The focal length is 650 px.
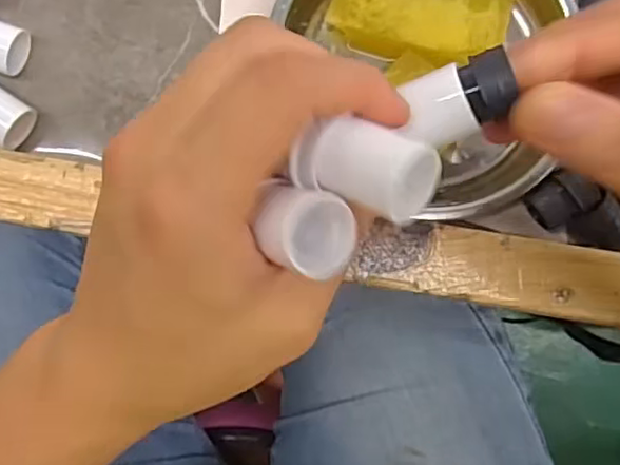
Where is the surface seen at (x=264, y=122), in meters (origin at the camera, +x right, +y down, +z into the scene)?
(-0.011, -0.026, 0.153)

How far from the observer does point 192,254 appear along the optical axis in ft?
0.512

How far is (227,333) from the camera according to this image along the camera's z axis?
0.171m

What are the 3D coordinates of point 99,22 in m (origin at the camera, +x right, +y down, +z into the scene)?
(-0.095, -0.095, 0.279)

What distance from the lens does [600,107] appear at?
169 millimetres

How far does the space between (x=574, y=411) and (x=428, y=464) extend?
67.0cm

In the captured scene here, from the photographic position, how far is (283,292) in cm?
17.6

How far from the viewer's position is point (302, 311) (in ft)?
0.595

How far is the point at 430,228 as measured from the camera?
26.8 cm

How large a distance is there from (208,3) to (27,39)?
0.267ft

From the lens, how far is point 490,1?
281mm

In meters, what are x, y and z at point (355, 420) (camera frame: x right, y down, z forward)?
(0.025, 0.107, 0.395)

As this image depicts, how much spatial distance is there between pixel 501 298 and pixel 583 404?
30.76 inches

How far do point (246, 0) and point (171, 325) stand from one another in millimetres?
175

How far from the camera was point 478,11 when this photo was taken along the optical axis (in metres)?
0.279

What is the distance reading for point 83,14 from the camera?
0.279 meters
